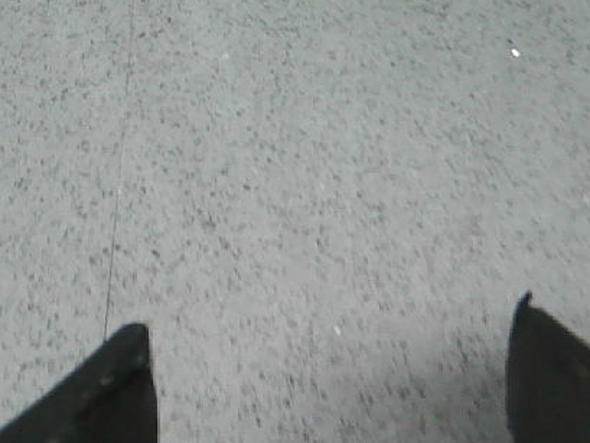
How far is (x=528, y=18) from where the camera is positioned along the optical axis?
0.357 meters

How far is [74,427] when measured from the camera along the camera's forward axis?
8.5 cm

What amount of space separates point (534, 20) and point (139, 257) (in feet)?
0.748

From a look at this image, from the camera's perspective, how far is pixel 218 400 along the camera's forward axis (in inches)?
11.10

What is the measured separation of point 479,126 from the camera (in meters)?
0.329

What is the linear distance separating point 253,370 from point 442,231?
0.098m

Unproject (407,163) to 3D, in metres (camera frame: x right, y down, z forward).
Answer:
(0.052, -0.026, 0.323)

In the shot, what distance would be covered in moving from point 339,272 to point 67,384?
0.212 metres

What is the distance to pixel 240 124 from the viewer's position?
342mm

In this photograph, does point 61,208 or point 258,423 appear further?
point 61,208

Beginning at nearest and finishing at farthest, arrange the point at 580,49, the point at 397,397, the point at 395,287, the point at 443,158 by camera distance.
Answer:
the point at 397,397 → the point at 395,287 → the point at 443,158 → the point at 580,49

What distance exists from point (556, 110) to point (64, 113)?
239 mm

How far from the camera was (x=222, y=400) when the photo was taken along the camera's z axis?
28.2 cm

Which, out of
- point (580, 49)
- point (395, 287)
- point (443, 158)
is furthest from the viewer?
point (580, 49)

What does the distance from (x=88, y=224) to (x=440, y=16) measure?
204 mm

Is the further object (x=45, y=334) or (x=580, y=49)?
(x=580, y=49)

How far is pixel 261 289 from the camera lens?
0.301m

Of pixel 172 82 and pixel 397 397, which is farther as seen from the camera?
pixel 172 82

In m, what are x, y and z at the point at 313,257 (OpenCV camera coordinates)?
(0.008, 0.015, 0.306)

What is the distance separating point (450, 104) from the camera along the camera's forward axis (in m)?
0.337

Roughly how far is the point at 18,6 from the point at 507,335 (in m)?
0.309

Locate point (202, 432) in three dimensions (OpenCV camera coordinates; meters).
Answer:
(-0.035, 0.079, 0.277)

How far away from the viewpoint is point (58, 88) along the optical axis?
1.194 ft
